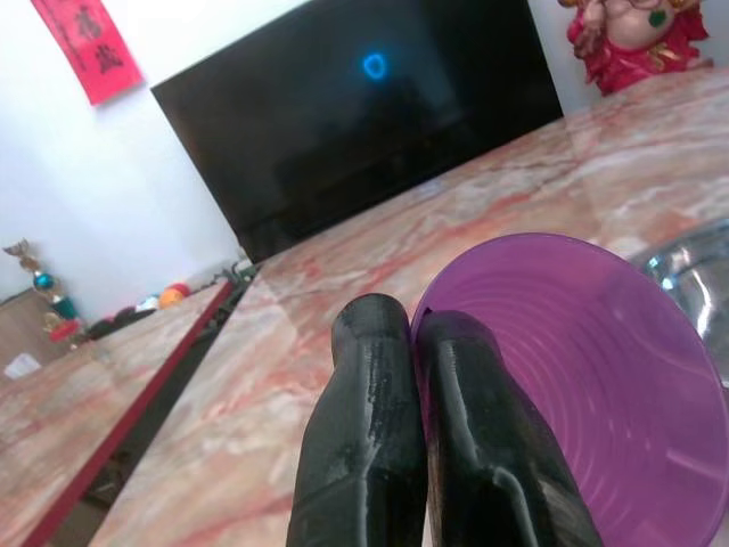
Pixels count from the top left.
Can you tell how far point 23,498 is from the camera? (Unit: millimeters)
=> 508mm
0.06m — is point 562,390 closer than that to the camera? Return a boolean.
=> false
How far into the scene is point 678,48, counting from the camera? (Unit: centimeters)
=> 117.6cm
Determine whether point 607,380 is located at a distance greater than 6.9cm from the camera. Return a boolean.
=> true
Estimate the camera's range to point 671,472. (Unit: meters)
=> 0.107m
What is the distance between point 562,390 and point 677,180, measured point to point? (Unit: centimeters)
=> 42.3cm
